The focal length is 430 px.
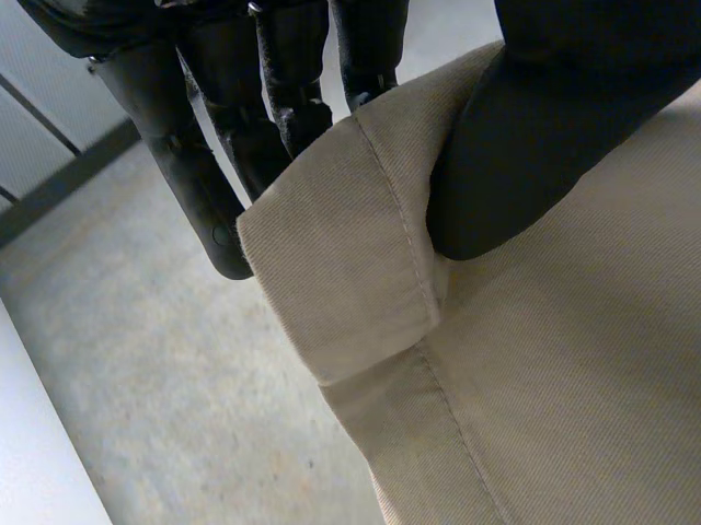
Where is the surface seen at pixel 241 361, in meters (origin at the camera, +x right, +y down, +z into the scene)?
(-0.212, 0.184, 0.828)

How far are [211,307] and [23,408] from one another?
0.40 meters

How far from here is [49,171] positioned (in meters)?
1.24

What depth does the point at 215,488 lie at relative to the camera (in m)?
0.71

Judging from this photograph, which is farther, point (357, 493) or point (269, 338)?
point (269, 338)

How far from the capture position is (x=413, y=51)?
1187mm

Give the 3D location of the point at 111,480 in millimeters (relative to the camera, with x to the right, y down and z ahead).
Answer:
(-430, 385, 762)

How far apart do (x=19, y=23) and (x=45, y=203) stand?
18.78 inches

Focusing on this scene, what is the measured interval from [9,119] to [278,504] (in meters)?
1.16

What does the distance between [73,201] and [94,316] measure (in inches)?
18.59

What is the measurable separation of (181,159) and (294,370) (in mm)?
703

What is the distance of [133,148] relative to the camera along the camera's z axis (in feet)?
4.38

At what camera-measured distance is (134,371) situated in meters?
0.89

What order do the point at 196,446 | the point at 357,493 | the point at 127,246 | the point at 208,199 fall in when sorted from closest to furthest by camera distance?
1. the point at 208,199
2. the point at 357,493
3. the point at 196,446
4. the point at 127,246

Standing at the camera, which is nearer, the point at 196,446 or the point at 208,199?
the point at 208,199

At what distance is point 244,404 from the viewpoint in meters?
0.78

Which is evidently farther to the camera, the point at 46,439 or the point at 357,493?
the point at 46,439

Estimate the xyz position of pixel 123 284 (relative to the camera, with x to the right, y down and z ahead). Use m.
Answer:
(-0.550, 0.045, 1.030)

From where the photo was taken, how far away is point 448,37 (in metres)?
1.18

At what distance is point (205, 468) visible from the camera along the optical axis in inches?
28.83

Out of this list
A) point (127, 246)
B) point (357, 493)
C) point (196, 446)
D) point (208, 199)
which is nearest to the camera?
point (208, 199)

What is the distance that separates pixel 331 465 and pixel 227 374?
0.893ft

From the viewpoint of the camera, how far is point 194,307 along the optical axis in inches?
36.66
